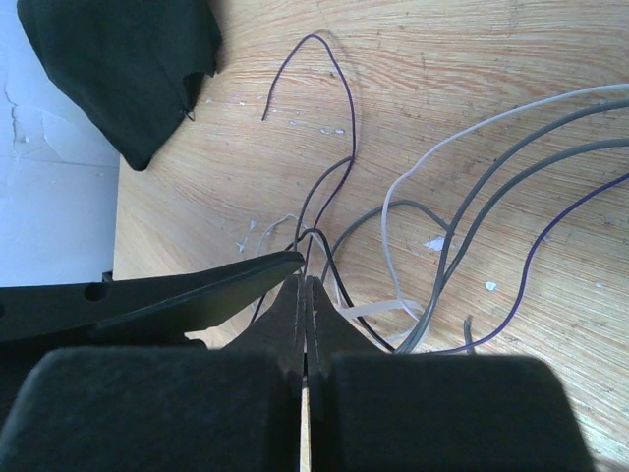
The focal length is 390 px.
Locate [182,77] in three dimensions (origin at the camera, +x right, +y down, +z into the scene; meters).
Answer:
(-0.133, -0.160, 0.381)

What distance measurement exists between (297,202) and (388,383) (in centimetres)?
27.3

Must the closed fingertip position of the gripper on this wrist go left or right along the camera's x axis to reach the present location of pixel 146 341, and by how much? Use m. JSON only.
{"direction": "left", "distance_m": 0.067}

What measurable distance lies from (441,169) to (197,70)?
26.5 centimetres

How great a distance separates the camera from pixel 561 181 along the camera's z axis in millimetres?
170

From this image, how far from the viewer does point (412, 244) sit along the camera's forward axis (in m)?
0.23

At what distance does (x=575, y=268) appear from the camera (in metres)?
0.17

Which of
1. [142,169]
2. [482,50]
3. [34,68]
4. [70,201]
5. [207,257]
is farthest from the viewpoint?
[70,201]

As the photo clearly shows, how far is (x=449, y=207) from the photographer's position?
21.0 centimetres

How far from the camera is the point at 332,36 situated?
268 millimetres

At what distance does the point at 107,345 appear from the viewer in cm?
14.9

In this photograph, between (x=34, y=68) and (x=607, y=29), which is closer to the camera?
(x=607, y=29)

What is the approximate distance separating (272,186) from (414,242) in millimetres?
144

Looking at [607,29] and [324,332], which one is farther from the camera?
[607,29]

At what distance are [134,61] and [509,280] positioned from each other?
437 millimetres

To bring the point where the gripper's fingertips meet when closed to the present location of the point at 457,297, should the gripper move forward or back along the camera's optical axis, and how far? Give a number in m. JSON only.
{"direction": "forward", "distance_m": 0.059}

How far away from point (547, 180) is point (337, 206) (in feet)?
0.43

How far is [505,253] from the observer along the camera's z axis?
7.44 inches

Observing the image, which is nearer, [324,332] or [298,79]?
[324,332]

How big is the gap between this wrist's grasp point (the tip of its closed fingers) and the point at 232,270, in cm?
2.9

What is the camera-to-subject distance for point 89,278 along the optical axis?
702mm

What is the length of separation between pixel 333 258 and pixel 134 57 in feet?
1.10

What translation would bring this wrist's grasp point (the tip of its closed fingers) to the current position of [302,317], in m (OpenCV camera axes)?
(0.002, 0.002, -0.049)

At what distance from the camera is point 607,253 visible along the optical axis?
6.24 inches

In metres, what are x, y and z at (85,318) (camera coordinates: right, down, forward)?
(-0.085, 0.029, 0.141)

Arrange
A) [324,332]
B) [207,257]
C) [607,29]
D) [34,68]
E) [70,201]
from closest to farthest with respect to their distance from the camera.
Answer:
1. [324,332]
2. [607,29]
3. [207,257]
4. [34,68]
5. [70,201]

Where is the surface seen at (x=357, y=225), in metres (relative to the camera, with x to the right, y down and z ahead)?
(0.027, -0.008, 0.258)
